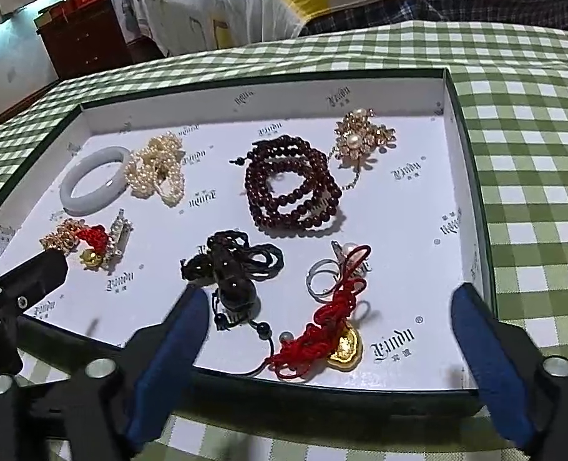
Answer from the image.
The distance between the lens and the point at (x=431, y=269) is 0.171 m.
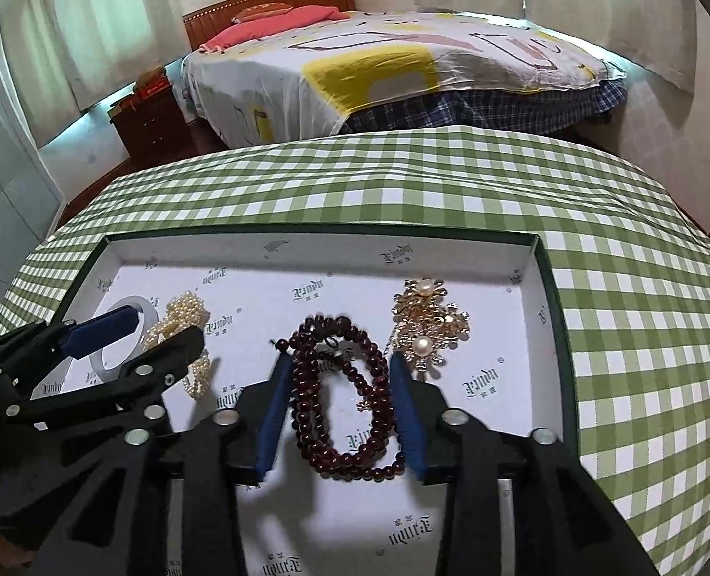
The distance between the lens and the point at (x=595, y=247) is 0.168 m.
